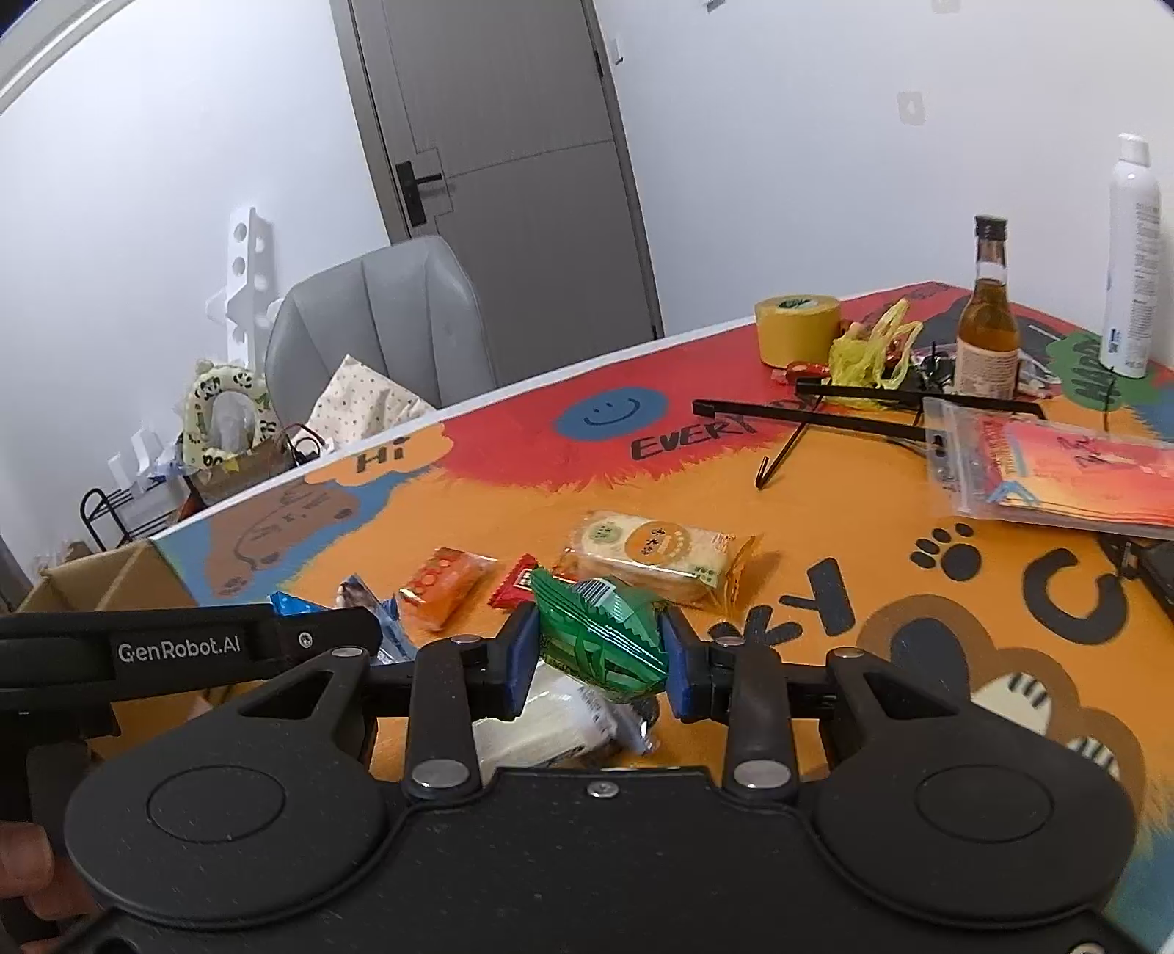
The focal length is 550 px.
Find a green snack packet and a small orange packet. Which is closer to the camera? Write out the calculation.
Green snack packet: at (602, 638), depth ≈ 12.6 cm
Small orange packet: at (439, 583), depth ≈ 28.5 cm
Compare the depths: 12.6 < 28.5
Closer to the camera: green snack packet
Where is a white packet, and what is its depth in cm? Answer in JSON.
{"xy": [543, 722], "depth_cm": 19.1}
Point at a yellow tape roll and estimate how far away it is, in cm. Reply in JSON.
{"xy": [795, 326], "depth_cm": 44.0}
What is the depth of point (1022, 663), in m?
0.180
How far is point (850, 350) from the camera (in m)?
0.385
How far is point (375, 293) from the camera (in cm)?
99.9
